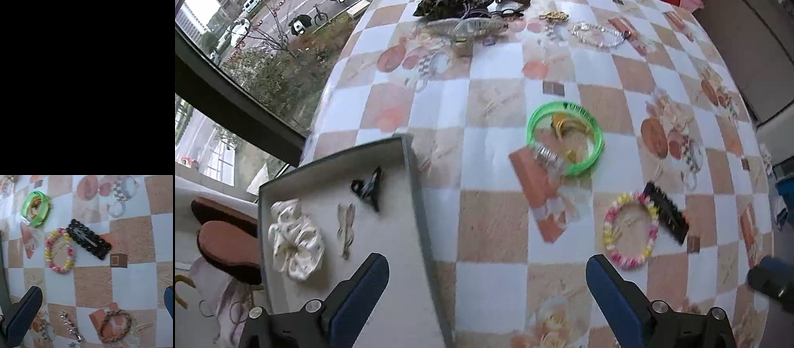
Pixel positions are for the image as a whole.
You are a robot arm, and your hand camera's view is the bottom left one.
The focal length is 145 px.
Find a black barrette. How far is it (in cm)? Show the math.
Position in the image: (89, 242)
Opposite edges: (81, 247), (93, 231)
Apparent span = √((93 − 81)² + (247 − 231)²) = 20 px
Physical span ≈ 3.1 cm
Depth = focal length × physical span / apparent span = 145 × 3.1 / 20 = 22.5 cm
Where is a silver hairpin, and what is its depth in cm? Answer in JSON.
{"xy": [71, 326], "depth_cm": 21.8}
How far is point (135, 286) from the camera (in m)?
0.196
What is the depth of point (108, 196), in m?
0.225
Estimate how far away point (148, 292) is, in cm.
18.9
